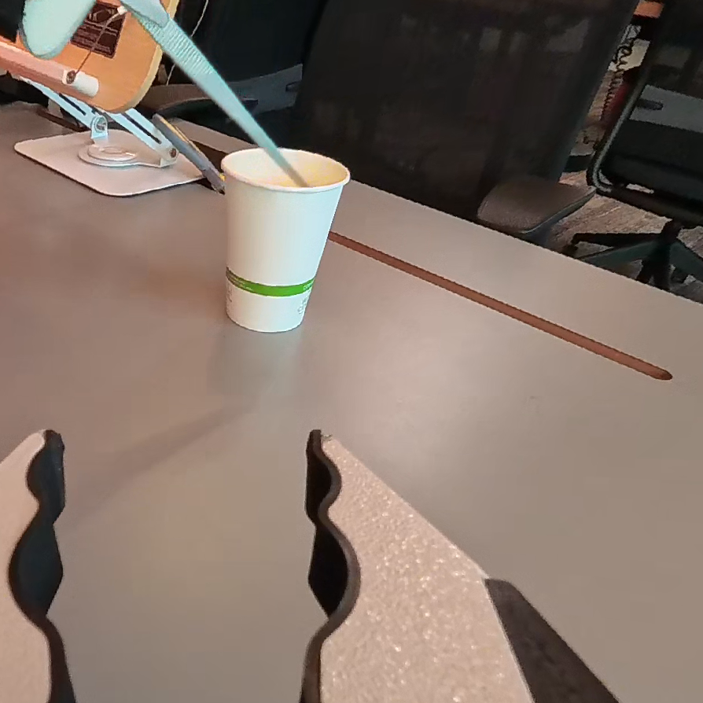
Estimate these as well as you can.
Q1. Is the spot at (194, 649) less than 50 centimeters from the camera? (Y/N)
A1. Y

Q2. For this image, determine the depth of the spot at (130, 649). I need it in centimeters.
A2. Approximately 24.1 centimeters

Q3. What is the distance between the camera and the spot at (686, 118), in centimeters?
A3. Approximately 226.6 centimeters

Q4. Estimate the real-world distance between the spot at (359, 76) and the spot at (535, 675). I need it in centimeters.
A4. Approximately 122.7 centimeters

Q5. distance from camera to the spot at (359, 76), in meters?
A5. Approximately 1.214 meters

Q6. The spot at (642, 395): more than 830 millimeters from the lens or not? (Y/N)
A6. N

